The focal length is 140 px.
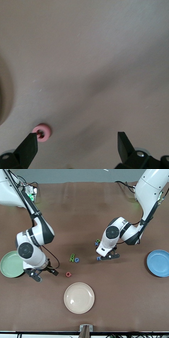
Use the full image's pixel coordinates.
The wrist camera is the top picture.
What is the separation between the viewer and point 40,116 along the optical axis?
26.1 cm

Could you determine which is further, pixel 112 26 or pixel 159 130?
pixel 159 130

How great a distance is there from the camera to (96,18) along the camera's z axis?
0.741ft

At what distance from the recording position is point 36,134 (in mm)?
147

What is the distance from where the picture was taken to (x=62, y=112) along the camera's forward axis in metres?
0.256

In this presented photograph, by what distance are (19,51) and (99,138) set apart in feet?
0.710

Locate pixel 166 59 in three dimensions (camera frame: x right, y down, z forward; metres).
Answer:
(0.138, -0.043, 0.227)

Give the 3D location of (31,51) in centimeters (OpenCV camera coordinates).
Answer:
(-9.4, -5.9, 24.2)

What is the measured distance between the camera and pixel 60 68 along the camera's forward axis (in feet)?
0.798

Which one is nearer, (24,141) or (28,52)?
(24,141)

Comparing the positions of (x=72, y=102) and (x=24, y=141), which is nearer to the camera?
(x=24, y=141)

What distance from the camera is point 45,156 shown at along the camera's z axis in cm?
27.3

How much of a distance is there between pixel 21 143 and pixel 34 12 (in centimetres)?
20.8

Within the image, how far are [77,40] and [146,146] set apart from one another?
0.234 metres

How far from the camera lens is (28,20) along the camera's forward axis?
0.234m

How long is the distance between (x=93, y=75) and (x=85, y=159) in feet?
0.553

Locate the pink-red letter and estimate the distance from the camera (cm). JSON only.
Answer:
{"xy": [42, 132], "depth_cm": 26.5}

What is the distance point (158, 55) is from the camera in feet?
0.746
